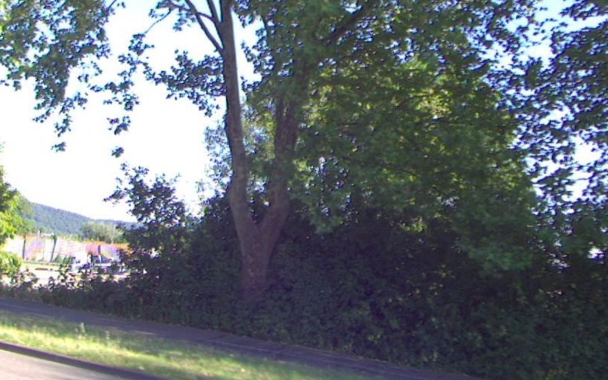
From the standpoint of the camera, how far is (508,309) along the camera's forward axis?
53.8 ft

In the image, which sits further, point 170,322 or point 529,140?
point 170,322

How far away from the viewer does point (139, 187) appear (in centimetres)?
1968

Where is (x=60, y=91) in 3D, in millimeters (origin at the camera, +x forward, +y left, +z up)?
(15705, 5168, 2032)

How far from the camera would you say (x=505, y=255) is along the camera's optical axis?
47.7ft

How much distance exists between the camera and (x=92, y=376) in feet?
31.0

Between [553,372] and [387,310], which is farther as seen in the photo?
[387,310]

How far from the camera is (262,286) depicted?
18.1m

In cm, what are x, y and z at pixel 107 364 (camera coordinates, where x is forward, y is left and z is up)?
(1004, 275, -234)

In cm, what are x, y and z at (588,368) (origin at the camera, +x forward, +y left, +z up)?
(1559, -575, -353)

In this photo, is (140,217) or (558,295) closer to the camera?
(558,295)

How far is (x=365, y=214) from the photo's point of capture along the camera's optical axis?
18.5m

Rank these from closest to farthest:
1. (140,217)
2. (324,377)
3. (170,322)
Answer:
(324,377)
(170,322)
(140,217)

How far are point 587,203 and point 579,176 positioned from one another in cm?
70

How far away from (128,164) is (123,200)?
92cm

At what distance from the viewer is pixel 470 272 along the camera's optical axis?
17997 millimetres

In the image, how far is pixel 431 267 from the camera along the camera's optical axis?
1758 centimetres

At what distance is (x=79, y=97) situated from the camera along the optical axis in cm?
1809

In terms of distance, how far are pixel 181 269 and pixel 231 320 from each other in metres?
2.18

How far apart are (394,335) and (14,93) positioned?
9454 mm

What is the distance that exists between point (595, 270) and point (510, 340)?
7.67 ft

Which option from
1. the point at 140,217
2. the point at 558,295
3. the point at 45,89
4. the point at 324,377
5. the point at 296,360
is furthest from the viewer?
the point at 140,217

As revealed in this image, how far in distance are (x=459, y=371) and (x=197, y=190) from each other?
40281mm
